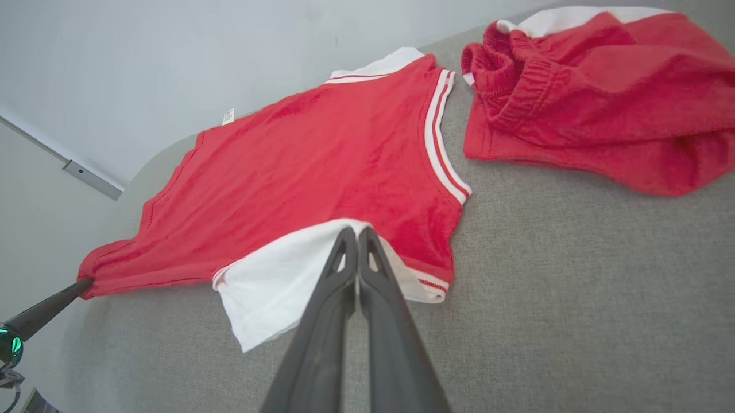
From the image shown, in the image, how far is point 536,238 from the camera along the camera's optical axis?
167 millimetres

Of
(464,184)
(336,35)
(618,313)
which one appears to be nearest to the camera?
(618,313)

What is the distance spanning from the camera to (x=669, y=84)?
136 mm

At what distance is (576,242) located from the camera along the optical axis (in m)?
0.157

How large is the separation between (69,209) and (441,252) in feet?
4.212

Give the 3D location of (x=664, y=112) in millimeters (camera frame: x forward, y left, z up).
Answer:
(137, -155, 48)

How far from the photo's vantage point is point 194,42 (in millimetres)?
579

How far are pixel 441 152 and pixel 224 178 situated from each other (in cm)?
27.0

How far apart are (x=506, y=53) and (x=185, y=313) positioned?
0.358 meters

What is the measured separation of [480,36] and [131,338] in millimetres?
515

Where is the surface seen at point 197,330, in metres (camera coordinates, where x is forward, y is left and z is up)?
(0.253, 0.152, -0.113)

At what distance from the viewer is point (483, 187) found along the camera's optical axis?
0.644 ft

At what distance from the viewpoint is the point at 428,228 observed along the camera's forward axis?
0.190 metres

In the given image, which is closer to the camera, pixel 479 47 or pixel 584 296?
pixel 584 296

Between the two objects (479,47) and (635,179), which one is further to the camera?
(479,47)

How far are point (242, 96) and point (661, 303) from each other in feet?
2.506

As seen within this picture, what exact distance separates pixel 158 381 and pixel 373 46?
0.592m

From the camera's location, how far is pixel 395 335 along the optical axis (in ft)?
0.200

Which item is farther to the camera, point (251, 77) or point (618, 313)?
point (251, 77)

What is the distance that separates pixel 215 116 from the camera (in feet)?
2.401

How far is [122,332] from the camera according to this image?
0.305 meters

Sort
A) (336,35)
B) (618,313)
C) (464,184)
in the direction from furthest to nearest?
(336,35) > (464,184) > (618,313)

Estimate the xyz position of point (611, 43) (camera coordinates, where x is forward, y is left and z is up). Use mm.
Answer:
(181, -167, 110)
